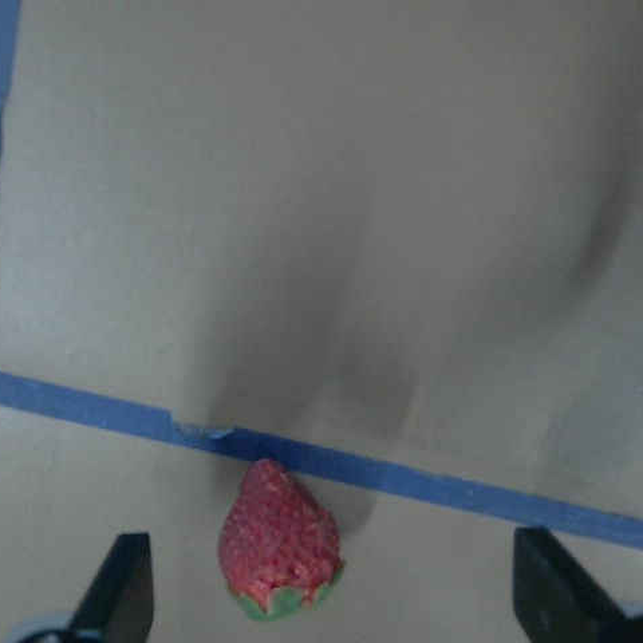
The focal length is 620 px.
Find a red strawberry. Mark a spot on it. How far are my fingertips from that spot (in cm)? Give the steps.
Where the fingertips would meet: pixel (329, 547), depth ≈ 16.0 cm
Red strawberry: pixel (277, 548), depth ≈ 14.5 cm
Ahead = object depth - fingertip depth = 14.5 - 16.0 = -1.5 cm
Right of the fingertips ≈ -1.3 cm
Down from the fingertips ≈ -0.5 cm
Total distance = √(ahead² + right² + down²) = √((-1.5)² + (-1.3)² + (-0.5)²) = 2.0 cm
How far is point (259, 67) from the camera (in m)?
0.128
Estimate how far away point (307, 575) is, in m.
0.144
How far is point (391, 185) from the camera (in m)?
0.138
